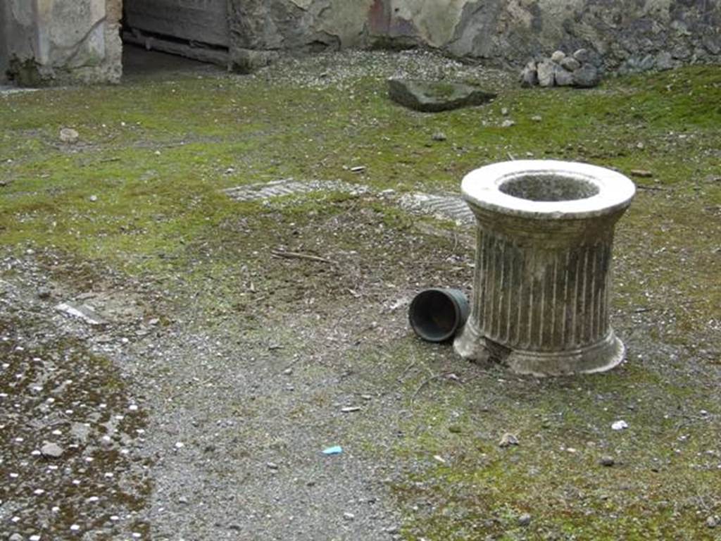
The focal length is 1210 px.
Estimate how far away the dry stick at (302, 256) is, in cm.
690.6
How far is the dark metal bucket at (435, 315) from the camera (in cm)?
592.2
